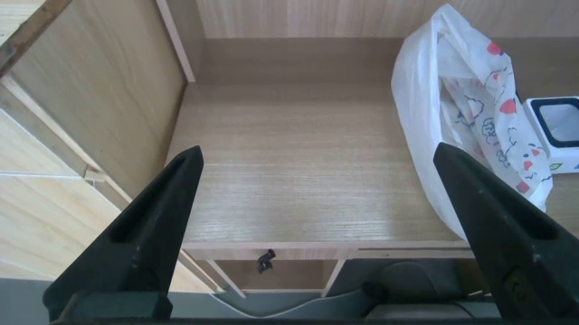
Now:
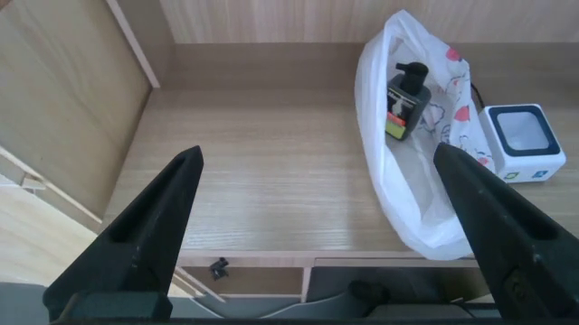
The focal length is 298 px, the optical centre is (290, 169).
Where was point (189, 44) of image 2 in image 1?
[220, 39]
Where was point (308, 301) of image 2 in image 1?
[327, 296]
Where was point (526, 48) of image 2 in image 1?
[555, 42]
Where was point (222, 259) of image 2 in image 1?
[270, 251]
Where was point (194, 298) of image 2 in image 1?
[215, 294]
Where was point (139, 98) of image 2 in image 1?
[177, 93]
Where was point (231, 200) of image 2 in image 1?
[278, 193]
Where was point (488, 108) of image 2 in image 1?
[529, 101]
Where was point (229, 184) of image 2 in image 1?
[274, 177]
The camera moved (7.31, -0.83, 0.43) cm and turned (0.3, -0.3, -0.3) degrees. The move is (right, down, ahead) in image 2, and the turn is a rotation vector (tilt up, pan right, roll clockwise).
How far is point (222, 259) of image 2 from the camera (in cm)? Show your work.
In image 1: (270, 251)
Lens distortion: small
With the camera's turn undone = (270, 251) rotated by (-0.3, 0.3, 0.3) degrees = (271, 253)
Disparity in x = 271 − 222 = 49 px
Pixels from centre = 271 − 290 = -19 px
Depth = (focal length × move right − pixels from centre × move ahead) / disparity = (298 × 7.31 − (-19) × 0.43) / 49 = (2178.38 − (-8.17)) / 49 = 2186.55 / 49 = 44.6 cm
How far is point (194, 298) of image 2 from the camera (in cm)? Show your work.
In image 1: (215, 294)
Lens distortion: small
With the camera's turn undone = (215, 294) rotated by (-0.3, 0.3, 0.3) degrees = (216, 295)
Disparity in x = 216 − 194 = 22 px
Pixels from centre = 216 − 290 = -74 px
Depth = (focal length × move right − pixels from centre × move ahead) / disparity = (298 × 7.31 − (-74) × 0.43) / 22 = (2178.38 − (-31.82)) / 22 = 2210.2 / 22 = 100.5 cm
